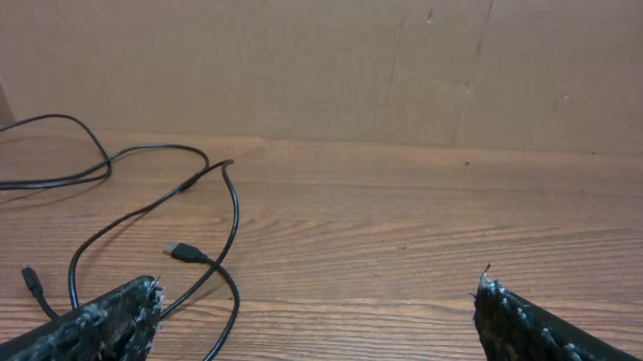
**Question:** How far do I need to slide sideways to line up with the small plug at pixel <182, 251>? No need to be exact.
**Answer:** Estimate: 14 centimetres to the left.

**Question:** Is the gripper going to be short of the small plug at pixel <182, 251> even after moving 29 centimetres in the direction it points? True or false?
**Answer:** False.

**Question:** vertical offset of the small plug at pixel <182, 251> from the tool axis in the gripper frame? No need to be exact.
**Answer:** Move the gripper 14 centimetres down.

